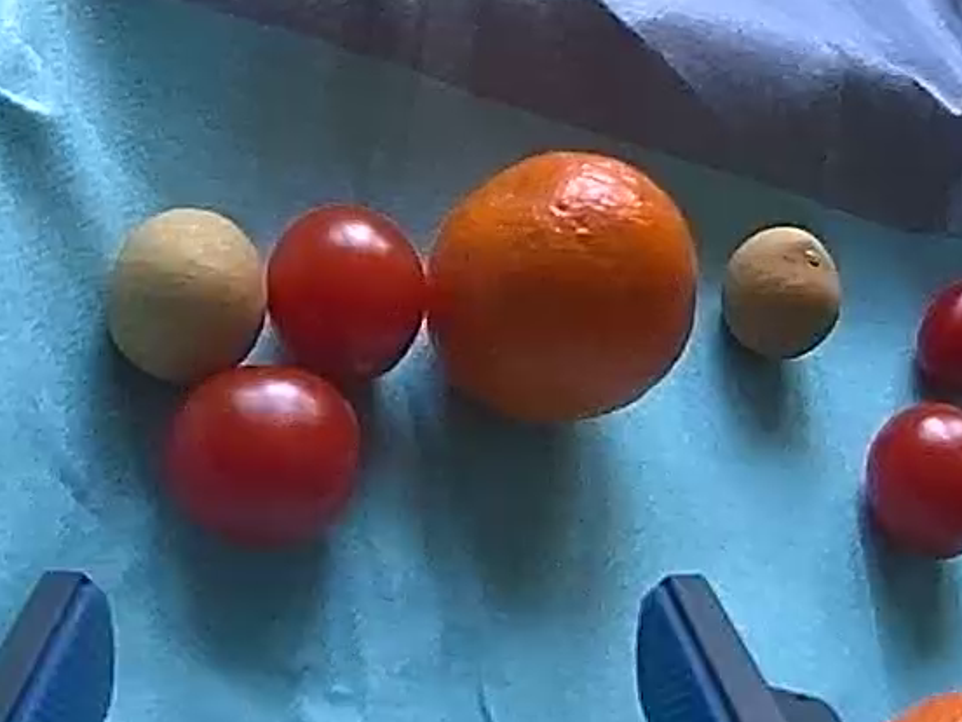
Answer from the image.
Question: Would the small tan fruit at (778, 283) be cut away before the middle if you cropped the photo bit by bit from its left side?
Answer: no

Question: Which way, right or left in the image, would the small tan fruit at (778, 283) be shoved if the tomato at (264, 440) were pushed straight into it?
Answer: right

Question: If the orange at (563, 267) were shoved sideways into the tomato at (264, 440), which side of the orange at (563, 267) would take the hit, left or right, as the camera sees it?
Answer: left

